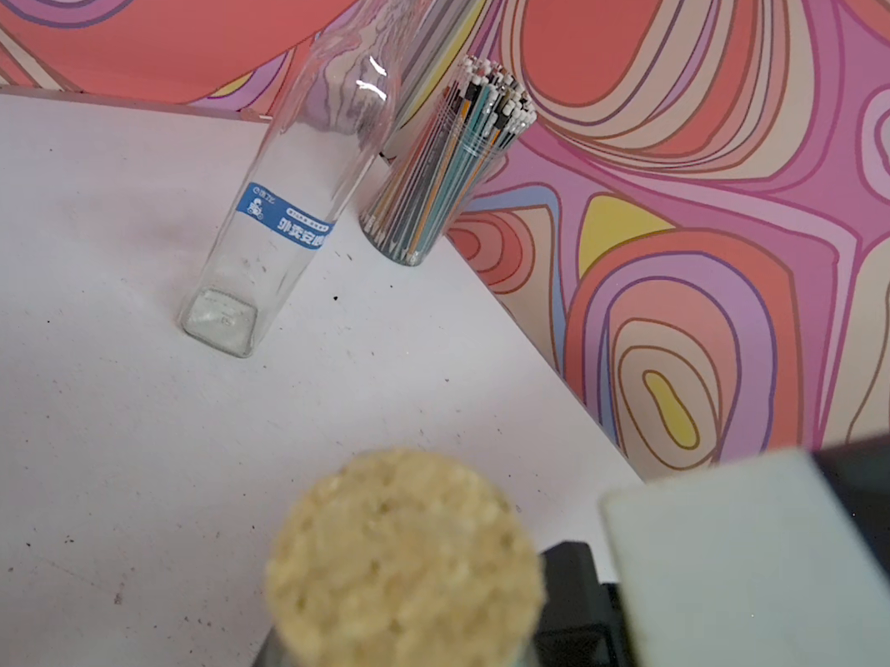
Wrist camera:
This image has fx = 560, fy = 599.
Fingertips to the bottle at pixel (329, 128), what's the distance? around 24.3 centimeters
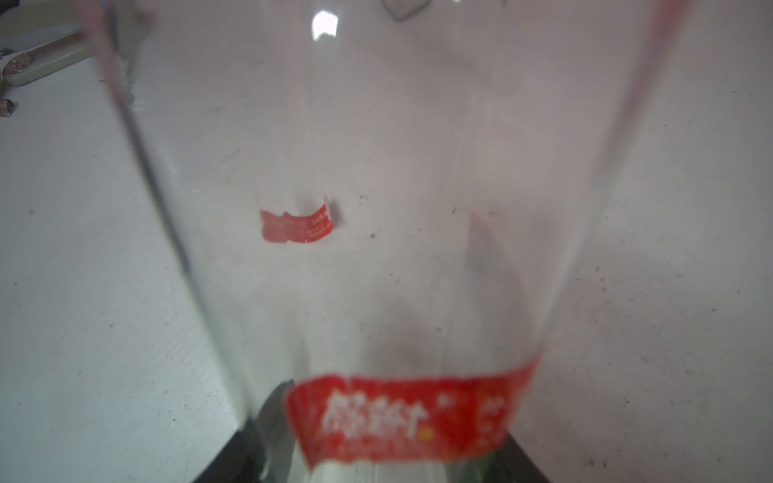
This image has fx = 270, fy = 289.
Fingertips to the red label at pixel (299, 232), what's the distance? around 11.1 centimeters
